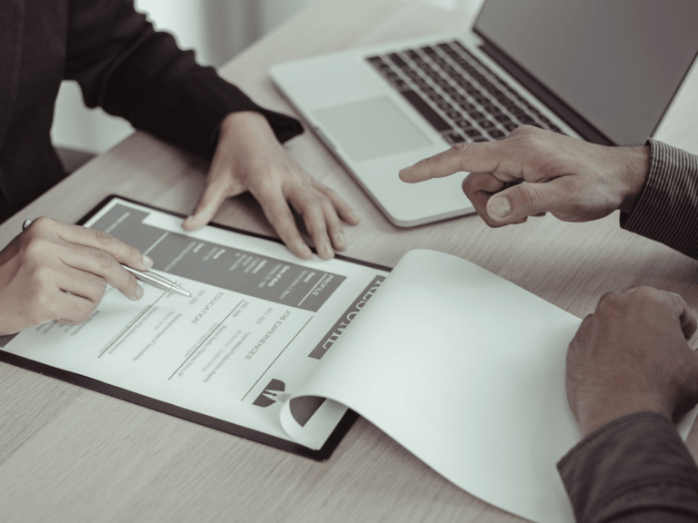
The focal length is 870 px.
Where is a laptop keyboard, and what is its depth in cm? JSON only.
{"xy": [457, 92], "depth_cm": 87.8}
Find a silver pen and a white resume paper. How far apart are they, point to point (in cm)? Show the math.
Silver pen: pixel (145, 275), depth ~ 66.6 cm
White resume paper: pixel (213, 327), depth ~ 63.6 cm
Difference in the image plane ~ 6.5 cm
Depth difference = 66.6 - 63.6 = 3.0 cm
Distance = sqrt(difference in the image plane**2 + depth difference**2) = sqrt(6.5**2 + 3.0**2) = 7.2 cm
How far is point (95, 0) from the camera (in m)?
0.895
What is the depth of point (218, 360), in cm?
60.9
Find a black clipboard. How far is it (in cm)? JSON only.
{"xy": [168, 407], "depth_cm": 58.2}
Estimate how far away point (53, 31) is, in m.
0.848
